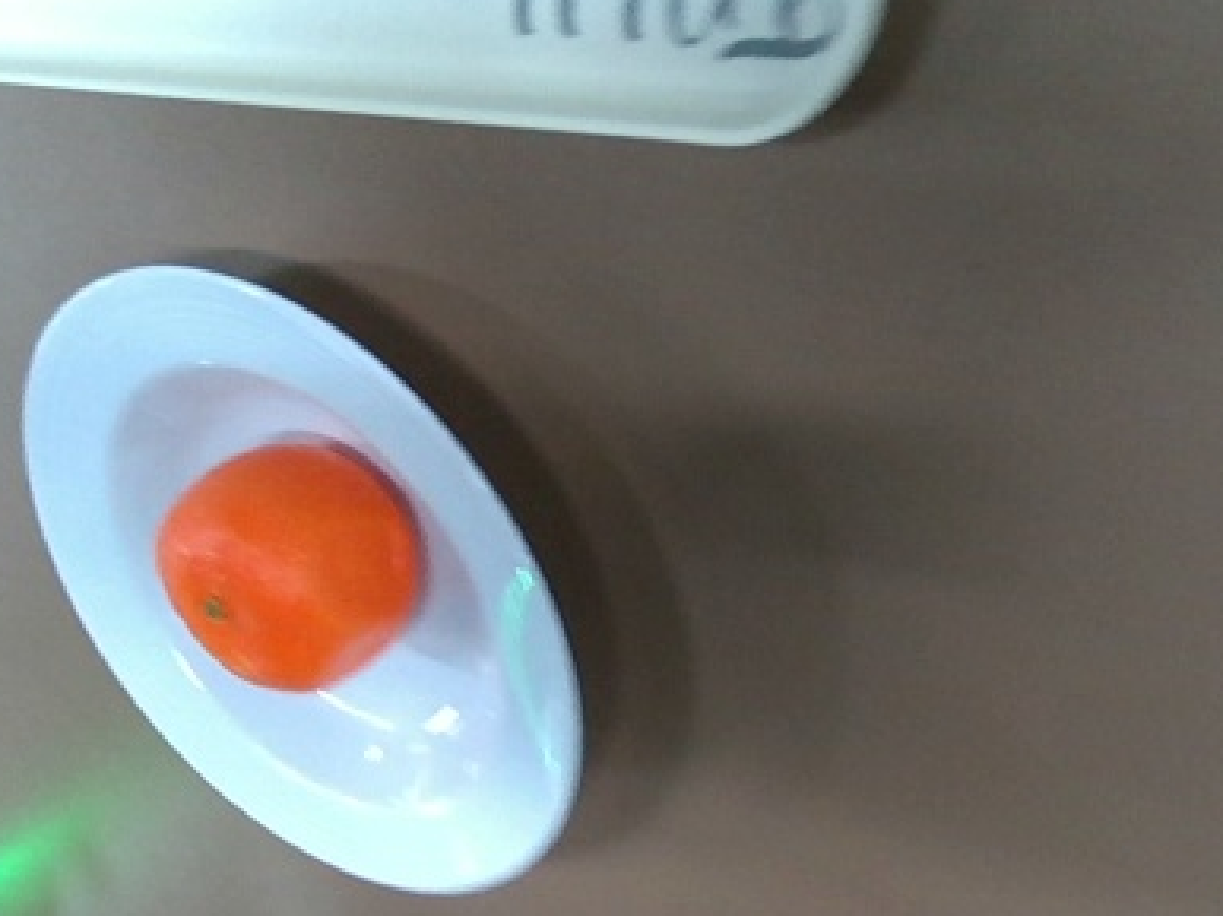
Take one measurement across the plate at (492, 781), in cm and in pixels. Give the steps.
Actual size ≈ 21.6 cm
Edges: (75, 295), (531, 864)
Apparent size = √((531 - 75)² + (864 - 295)²) = 729 px
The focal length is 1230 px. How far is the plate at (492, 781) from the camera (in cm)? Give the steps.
Distance = focal length × actual size / apparent size = 1230 × 21.6 / 729 = 36.4 cm
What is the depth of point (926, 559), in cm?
30.5
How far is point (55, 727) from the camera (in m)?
0.573
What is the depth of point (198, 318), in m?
0.340
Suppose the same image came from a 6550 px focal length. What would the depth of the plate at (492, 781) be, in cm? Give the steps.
Distance = focal length × actual size / apparent size = 6550 × 21.6 / 729 = 194.1 cm
